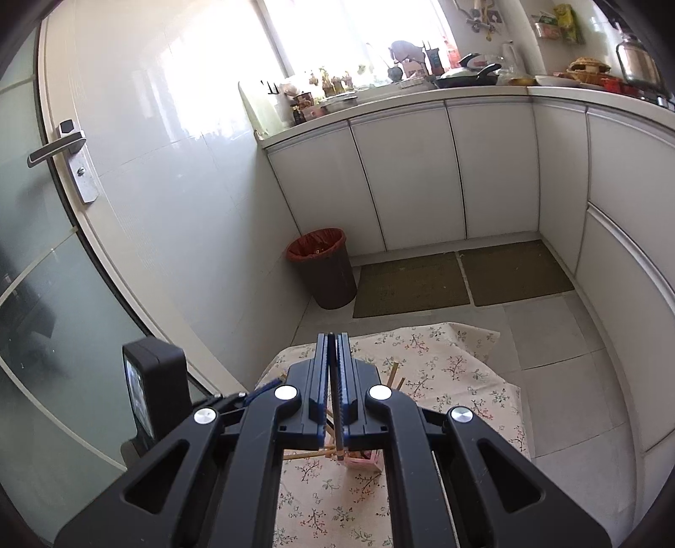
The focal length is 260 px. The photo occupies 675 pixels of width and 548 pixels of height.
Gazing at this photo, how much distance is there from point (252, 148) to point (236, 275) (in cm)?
56.1

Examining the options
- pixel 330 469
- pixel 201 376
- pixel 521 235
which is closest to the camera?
pixel 330 469

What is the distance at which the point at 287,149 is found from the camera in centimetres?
104.1

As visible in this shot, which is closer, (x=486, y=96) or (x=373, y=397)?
(x=373, y=397)

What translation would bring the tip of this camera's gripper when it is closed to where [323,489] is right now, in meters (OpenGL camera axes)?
(-0.018, -0.354, -0.235)

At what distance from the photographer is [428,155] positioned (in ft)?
3.06

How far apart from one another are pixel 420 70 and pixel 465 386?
59.04 inches

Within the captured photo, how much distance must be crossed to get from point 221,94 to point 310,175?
55.1cm

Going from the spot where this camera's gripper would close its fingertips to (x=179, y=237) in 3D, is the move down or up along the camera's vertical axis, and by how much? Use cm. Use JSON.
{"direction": "up", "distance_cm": 15.1}

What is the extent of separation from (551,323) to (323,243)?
3.436 feet

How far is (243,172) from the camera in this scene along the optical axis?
917 millimetres

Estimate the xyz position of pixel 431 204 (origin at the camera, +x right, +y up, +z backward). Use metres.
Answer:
(0.440, 0.330, -1.069)

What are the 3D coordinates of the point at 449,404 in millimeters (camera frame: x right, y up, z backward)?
(227, -246, -428)

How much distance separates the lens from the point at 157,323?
418mm

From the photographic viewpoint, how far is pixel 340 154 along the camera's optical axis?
1.01 m

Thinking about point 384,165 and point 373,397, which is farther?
point 384,165

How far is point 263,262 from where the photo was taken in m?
1.00

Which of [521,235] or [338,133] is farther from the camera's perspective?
[521,235]

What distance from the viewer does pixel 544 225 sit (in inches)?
35.50

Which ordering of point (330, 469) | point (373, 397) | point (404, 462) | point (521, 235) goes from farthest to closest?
point (521, 235)
point (330, 469)
point (373, 397)
point (404, 462)

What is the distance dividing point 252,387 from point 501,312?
96.2cm

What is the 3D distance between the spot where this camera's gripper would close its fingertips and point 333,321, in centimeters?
101.3

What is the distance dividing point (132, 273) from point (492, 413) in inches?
28.36

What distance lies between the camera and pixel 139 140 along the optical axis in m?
0.47

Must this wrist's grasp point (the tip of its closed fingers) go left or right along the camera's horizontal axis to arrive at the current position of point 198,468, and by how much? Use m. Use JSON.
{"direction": "left", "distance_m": 0.034}

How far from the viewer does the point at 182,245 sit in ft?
2.08

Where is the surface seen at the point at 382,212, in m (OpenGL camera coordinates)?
(0.228, 0.302, -1.149)
